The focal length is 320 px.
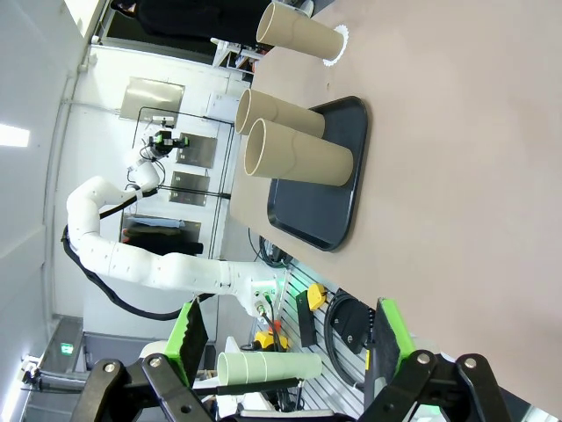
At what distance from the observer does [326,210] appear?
555mm

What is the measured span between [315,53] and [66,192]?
13.733 feet

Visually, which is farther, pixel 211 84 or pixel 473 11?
pixel 211 84

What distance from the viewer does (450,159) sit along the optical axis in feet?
1.07

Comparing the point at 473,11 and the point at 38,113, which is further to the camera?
the point at 38,113

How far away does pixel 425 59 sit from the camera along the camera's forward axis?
0.36 meters

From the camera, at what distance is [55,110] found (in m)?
2.92

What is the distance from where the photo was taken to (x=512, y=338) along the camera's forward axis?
8.93 inches

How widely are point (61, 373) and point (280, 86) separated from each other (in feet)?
12.69

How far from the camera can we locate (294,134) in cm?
44.9

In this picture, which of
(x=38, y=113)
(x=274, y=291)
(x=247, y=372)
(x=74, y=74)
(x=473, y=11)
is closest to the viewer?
(x=473, y=11)

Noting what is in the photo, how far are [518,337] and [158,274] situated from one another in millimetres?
885

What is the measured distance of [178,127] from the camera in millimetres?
4016

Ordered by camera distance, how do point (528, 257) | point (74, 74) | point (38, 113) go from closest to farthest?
point (528, 257), point (38, 113), point (74, 74)

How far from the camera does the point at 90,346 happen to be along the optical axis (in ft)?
12.55

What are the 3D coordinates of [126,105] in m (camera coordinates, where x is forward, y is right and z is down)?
(3.704, -2.077, -1.530)

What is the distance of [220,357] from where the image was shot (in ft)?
2.29

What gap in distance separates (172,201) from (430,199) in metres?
4.13

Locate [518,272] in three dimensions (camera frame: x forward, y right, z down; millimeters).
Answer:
(235, 217, 49)

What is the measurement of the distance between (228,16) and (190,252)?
3.08 metres

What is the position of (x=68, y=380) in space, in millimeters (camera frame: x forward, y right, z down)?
(2619, -2368, 1761)

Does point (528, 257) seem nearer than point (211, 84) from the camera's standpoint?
Yes

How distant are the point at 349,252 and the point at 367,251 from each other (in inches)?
1.71
